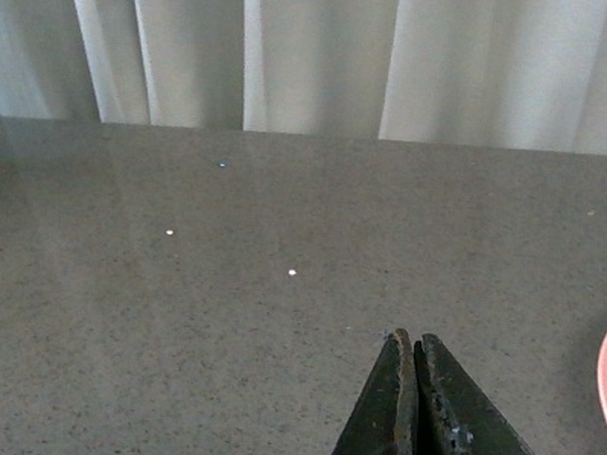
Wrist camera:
est. distance the surface at x=562, y=197 to the surface at x=40, y=268 (centimeters) = 47
depth of the surface at x=560, y=178 (centimeters) = 59
depth at the surface at x=40, y=268 (centimeters) = 51
distance from camera to the surface at x=193, y=125 (centimeters) = 72
the surface at x=254, y=125 camera depth (centimeters) = 70
lens-to-surface at x=166, y=239 distance (centimeters) = 54
